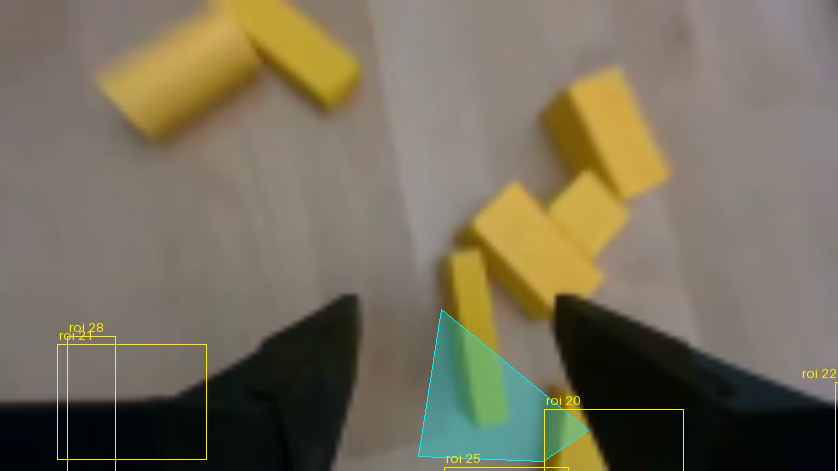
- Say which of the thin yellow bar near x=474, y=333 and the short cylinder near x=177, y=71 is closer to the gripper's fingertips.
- the thin yellow bar
